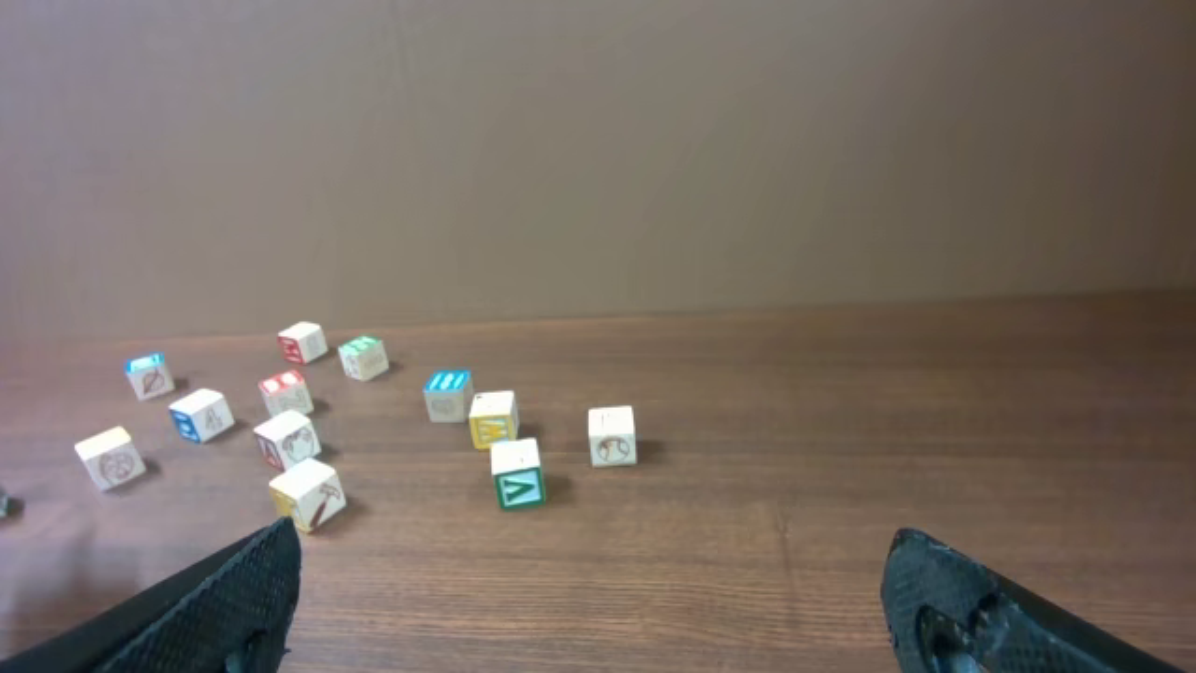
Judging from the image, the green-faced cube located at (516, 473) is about 4.1 cm long.
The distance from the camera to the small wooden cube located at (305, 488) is 36.8 cm.
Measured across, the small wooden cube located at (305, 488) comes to 4.1 cm.
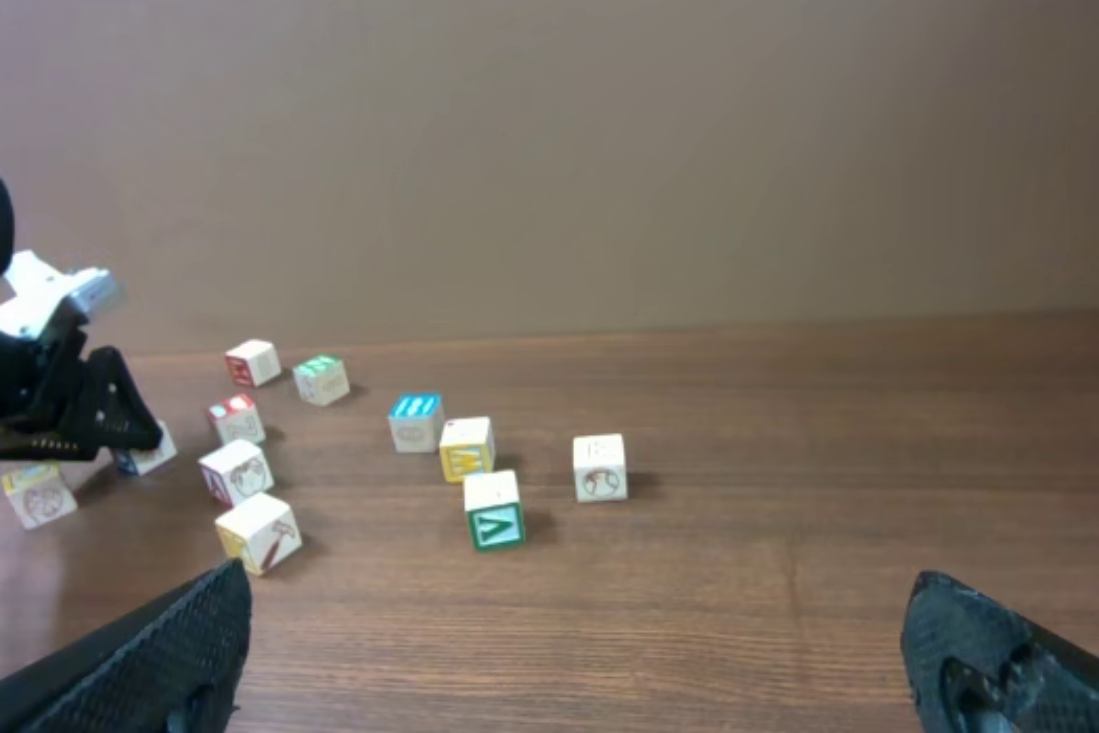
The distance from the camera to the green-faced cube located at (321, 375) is 54.8 cm.
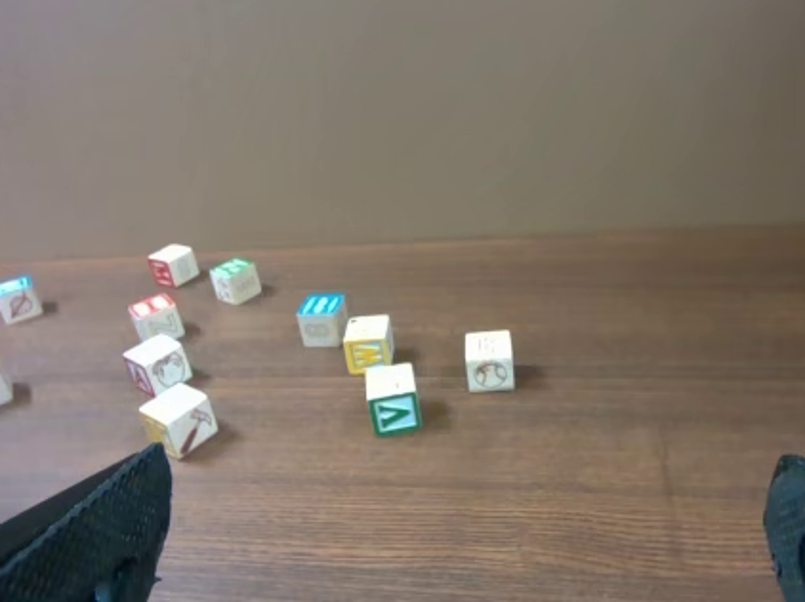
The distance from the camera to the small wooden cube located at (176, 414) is 36.8 cm.
